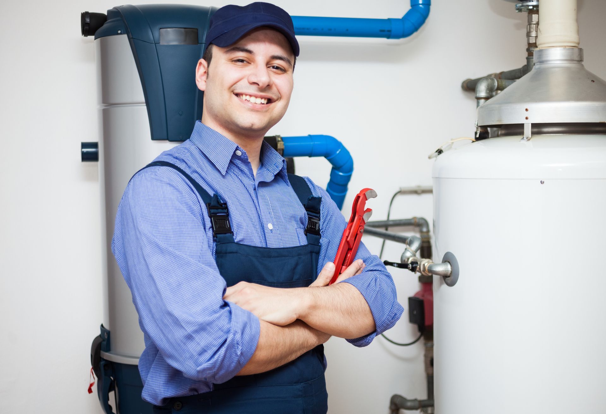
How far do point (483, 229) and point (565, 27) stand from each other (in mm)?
527

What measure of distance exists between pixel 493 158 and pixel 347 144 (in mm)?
909

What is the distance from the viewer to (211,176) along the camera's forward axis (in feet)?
3.44

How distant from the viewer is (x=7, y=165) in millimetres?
1656

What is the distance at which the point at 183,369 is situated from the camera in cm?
84

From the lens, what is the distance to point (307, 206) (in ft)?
3.78

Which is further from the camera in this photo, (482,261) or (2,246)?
(2,246)

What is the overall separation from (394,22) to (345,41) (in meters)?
0.20

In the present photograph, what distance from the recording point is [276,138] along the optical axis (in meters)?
1.53

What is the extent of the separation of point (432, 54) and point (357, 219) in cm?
116

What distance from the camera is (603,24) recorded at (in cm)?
218

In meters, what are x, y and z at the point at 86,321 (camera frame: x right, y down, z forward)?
(-0.71, 0.38, 1.73)

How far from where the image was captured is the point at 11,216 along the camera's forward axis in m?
1.67

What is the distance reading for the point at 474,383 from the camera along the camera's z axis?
3.82 feet

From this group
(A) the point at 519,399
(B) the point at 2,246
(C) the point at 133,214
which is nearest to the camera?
(C) the point at 133,214

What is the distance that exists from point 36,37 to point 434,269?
4.60ft

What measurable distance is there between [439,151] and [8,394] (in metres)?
1.52

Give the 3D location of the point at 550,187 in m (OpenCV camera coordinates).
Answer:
(0.48, -0.04, 1.03)

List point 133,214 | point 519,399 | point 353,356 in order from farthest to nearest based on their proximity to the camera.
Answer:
1. point 353,356
2. point 519,399
3. point 133,214

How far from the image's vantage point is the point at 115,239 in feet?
3.30

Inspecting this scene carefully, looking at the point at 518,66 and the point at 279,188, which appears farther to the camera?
the point at 518,66

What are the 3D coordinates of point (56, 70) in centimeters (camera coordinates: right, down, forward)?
(-78, -43, 167)

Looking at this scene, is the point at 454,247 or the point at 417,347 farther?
the point at 417,347
